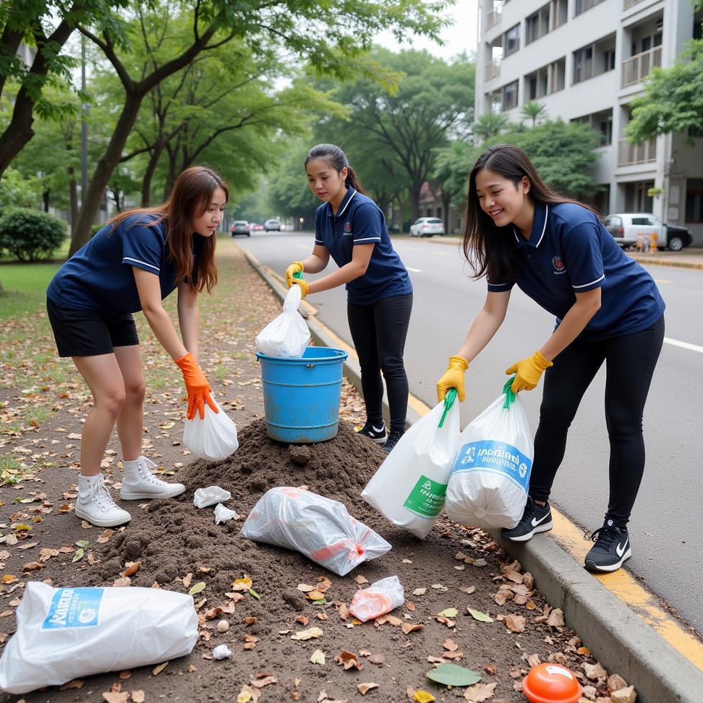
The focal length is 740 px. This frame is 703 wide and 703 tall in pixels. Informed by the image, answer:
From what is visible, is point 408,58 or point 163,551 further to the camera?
point 408,58

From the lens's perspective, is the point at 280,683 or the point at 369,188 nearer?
the point at 280,683

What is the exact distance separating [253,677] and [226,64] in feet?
60.4

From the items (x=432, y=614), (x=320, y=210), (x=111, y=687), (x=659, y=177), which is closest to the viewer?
(x=111, y=687)

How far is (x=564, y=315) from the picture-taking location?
10.2 feet

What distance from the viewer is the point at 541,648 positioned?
2.62 meters

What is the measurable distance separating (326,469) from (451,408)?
3.24 feet

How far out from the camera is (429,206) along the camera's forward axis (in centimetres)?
6976

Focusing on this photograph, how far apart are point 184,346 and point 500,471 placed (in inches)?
67.8

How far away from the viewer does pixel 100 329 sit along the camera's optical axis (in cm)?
353

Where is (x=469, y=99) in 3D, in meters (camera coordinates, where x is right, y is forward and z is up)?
(8.05, 50.43, 17.16)

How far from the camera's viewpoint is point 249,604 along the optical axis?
2781mm

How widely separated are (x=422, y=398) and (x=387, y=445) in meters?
1.68

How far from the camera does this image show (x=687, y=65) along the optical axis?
931 inches

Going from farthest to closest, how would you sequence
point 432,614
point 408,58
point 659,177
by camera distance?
point 408,58 → point 659,177 → point 432,614

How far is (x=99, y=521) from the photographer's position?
3630mm

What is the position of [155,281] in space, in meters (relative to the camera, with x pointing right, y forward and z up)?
(-0.88, 3.32, 0.31)

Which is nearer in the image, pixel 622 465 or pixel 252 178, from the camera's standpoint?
pixel 622 465

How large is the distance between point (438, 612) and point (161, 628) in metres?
1.05

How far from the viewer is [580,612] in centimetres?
267

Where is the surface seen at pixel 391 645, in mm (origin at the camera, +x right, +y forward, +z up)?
(140, 2594, -1026)

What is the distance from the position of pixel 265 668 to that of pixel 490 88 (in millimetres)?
47672

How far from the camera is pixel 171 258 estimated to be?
11.3 ft
